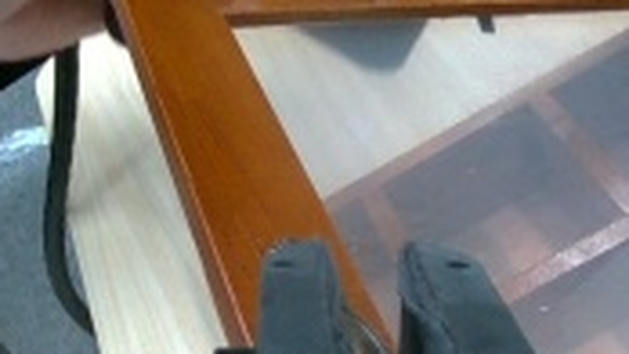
In this image, the depth of the spot at 619,128 is roughly 8.6 inches.
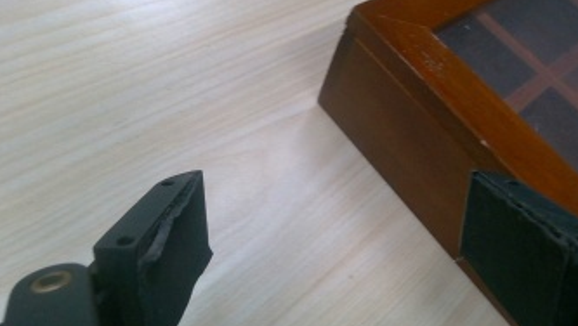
In this image, the depth of the spot at 125,323 is roughly 2.6 inches.
